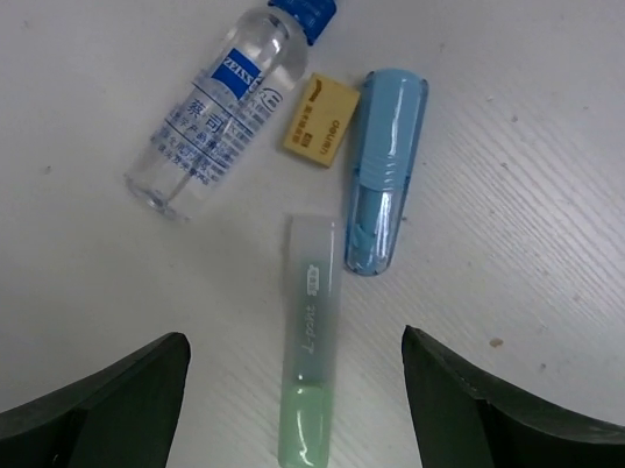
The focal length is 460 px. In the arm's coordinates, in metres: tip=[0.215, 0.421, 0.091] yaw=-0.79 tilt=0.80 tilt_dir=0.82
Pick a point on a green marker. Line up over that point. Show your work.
Green marker: at (314, 264)
Where the gripper would land: (304, 315)
Gap right in the image ≈ 0.005 m
Gap up in the image ≈ 0.022 m
Image right, in the arm's axes = (cos(yaw), sin(yaw)) = (cos(-0.79), sin(-0.79)) = (0.704, -0.710)
Image up, in the arm's axes = (-sin(yaw), cos(yaw)) = (0.710, 0.704)
Move = gap right × image right + gap up × image up = 0.005 × (0.704, -0.710) + 0.022 × (0.710, 0.704) = (0.019, 0.012) m
New position = tip + move = (0.215, 0.421) + (0.019, 0.012) = (0.234, 0.433) m
Distance to move = √(0.019² + 0.012²) = 0.022 m
Lined up before moving (within 0.02 m)? 0.022 ≥ 0.02, so no
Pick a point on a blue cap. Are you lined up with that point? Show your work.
Blue cap: at (395, 93)
Where the gripper would land: (304, 315)
Gap right in the image ≈ 0.038 m
Gap up in the image ≈ 0.090 m
Image right, in the arm's axes = (cos(yaw), sin(yaw)) = (cos(-0.79), sin(-0.79)) = (0.704, -0.710)
Image up, in the arm's axes = (-sin(yaw), cos(yaw)) = (0.710, 0.704)
Move = gap right × image right + gap up × image up = 0.038 × (0.704, -0.710) + 0.090 × (0.710, 0.704) = (0.091, 0.036) m
New position = tip + move = (0.215, 0.421) + (0.091, 0.036) = (0.306, 0.457) m
Distance to move = √(0.091² + 0.036²) = 0.098 m
Lined up (within 0.02 m)? 0.098 ≥ 0.02, so no
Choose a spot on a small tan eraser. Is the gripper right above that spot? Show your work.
Small tan eraser: at (322, 117)
Where the gripper would land: (304, 315)
Gap right in the image ≈ 0.010 m
Gap up in the image ≈ 0.082 m
Image right, in the arm's axes = (cos(yaw), sin(yaw)) = (cos(-0.79), sin(-0.79)) = (0.704, -0.710)
Image up, in the arm's axes = (-sin(yaw), cos(yaw)) = (0.710, 0.704)
Move = gap right × image right + gap up × image up = 0.010 × (0.704, -0.710) + 0.082 × (0.710, 0.704) = (0.065, 0.051) m
New position = tip + move = (0.215, 0.421) + (0.065, 0.051) = (0.280, 0.472) m
Distance to move = √(0.065² + 0.051²) = 0.083 m
Lined up (within 0.02 m)? 0.083 ≥ 0.02, so no
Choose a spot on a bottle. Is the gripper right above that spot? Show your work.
Bottle: at (206, 132)
Where the gripper would land: (304, 315)
Gap right in the image ≈ -0.035 m
Gap up in the image ≈ 0.074 m
Image right, in the arm's axes = (cos(yaw), sin(yaw)) = (cos(-0.79), sin(-0.79)) = (0.704, -0.710)
Image up, in the arm's axes = (-sin(yaw), cos(yaw)) = (0.710, 0.704)
Move = gap right × image right + gap up × image up = -0.035 × (0.704, -0.710) + 0.074 × (0.710, 0.704) = (0.028, 0.077) m
New position = tip + move = (0.215, 0.421) + (0.028, 0.077) = (0.243, 0.498) m
Distance to move = √(0.028² + 0.077²) = 0.082 m
Lined up (within 0.02 m)? 0.082 ≥ 0.02, so no
